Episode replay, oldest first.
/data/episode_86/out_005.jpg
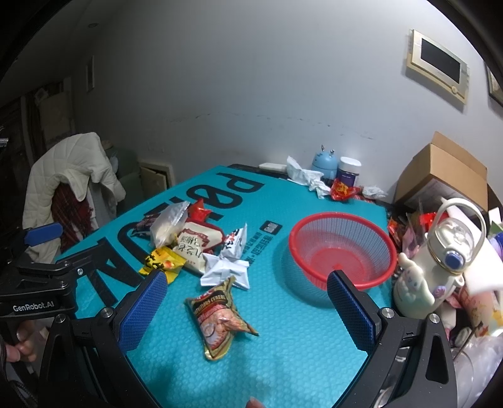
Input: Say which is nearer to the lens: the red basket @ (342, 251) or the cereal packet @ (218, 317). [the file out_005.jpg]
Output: The nearer one is the cereal packet.
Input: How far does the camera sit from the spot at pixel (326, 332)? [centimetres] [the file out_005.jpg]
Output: It's roughly 20.7 centimeters from the lens.
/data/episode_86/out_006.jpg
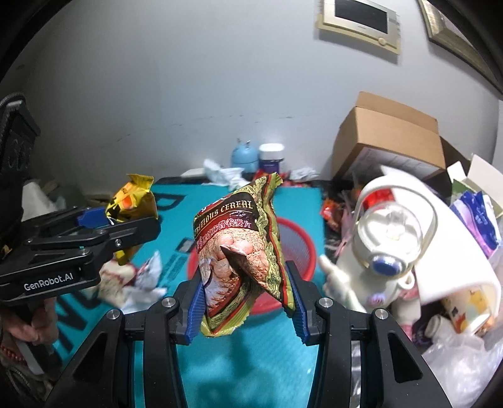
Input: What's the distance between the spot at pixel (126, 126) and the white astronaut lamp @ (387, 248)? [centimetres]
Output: Estimated: 87.0 centimeters.
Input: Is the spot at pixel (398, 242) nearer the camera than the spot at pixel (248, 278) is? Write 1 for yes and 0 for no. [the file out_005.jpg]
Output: 0
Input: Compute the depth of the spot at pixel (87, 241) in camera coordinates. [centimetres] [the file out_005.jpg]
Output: It's about 32.8 centimeters away.
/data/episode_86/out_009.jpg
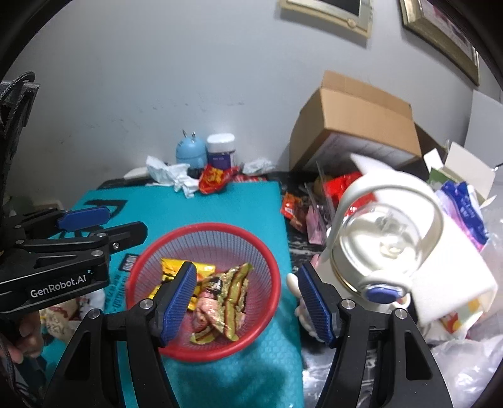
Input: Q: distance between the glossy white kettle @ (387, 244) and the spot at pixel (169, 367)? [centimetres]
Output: 25.1 centimeters
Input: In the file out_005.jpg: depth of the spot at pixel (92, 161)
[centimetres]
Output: 57.1 centimeters from the camera.
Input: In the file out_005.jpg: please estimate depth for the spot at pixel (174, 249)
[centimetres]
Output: The spot at pixel (174, 249) sits about 29.3 centimeters away.
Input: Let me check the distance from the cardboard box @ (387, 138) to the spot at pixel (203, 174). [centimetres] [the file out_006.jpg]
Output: Somewhere around 51.7 centimeters.
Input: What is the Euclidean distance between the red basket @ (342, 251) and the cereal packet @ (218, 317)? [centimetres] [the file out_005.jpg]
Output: About 26.2 centimeters apart.
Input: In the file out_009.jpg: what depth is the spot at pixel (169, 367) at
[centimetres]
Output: The spot at pixel (169, 367) sits about 16.0 centimeters away.
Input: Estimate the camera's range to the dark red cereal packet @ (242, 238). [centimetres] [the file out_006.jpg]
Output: It's about 9.1 centimeters away.
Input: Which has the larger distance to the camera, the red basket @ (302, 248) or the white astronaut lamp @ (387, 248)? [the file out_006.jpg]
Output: The red basket.
